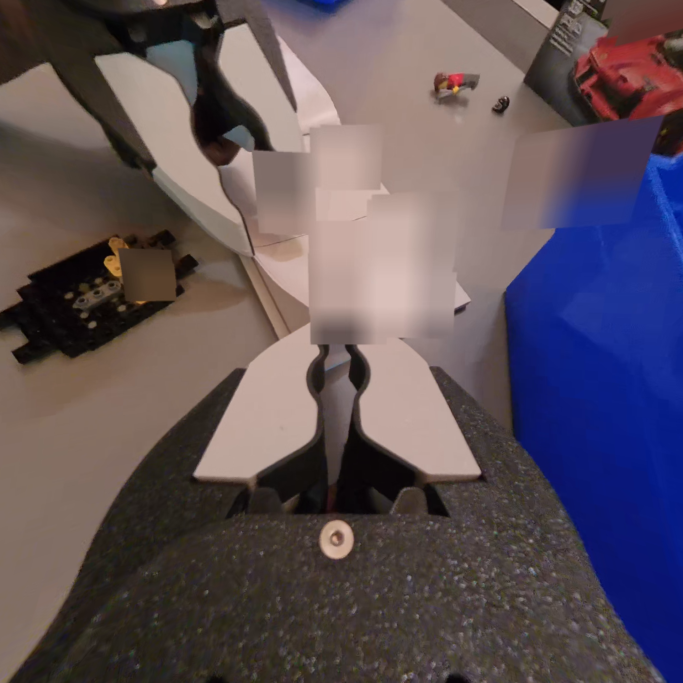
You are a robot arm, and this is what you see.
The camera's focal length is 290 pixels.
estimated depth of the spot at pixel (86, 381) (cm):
15
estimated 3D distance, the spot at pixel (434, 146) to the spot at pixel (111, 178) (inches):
10
